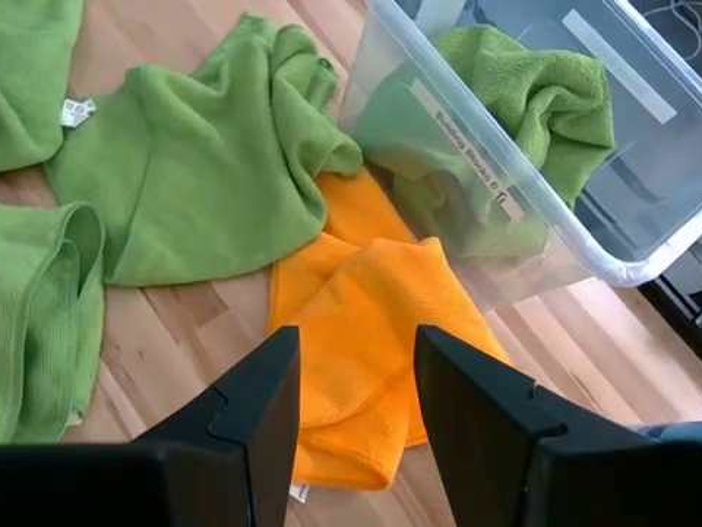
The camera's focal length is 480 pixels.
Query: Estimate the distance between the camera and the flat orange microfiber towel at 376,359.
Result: 333mm
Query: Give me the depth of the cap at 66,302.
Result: Cap not visible
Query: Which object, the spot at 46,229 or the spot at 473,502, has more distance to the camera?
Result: The spot at 46,229
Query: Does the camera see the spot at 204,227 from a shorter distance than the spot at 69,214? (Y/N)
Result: N
